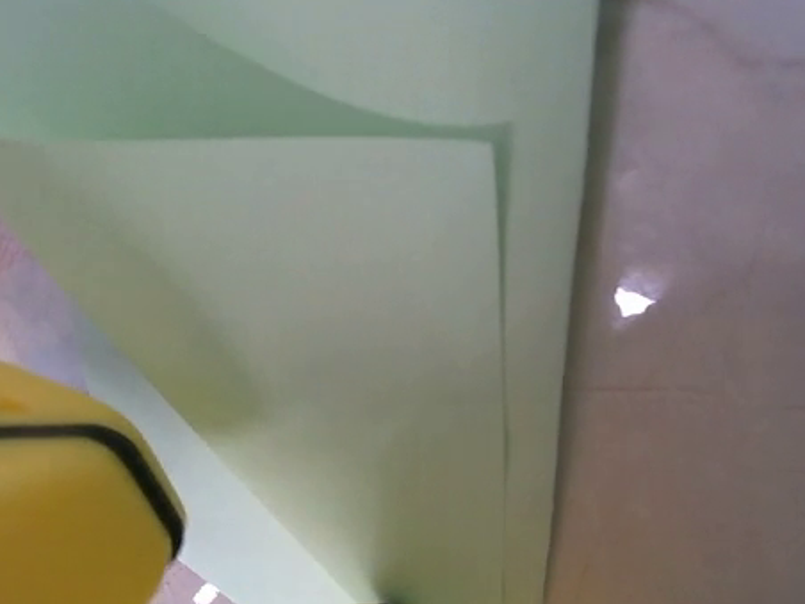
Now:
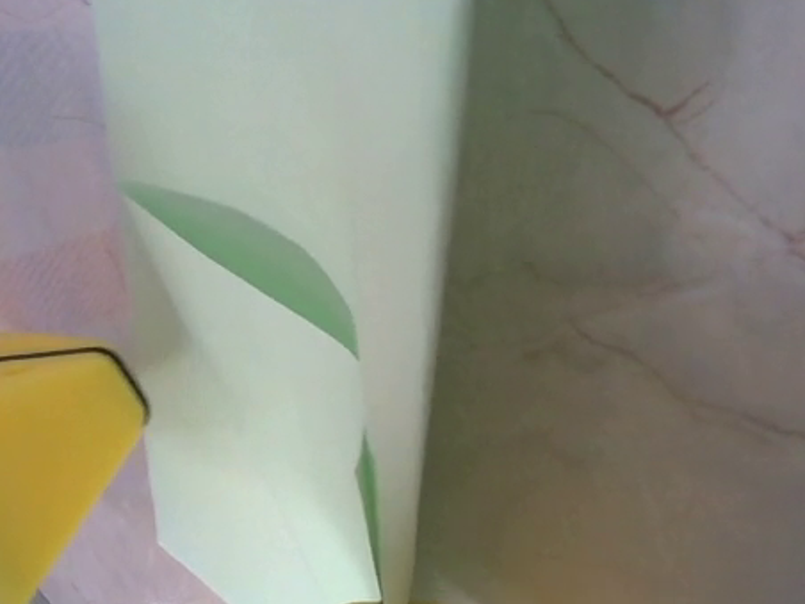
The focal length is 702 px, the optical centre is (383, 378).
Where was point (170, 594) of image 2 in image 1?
hidden
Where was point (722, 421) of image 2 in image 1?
out of view
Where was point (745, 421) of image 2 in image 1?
out of view
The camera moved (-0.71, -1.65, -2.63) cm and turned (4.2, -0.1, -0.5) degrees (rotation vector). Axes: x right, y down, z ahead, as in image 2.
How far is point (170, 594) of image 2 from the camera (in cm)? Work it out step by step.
Same point in image 1: hidden, so can't triangulate
Depth by eye: about 18.0 cm
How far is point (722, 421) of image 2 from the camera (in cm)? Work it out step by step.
Same point in image 1: out of view, so can't triangulate
Depth by eye: about 6.6 cm
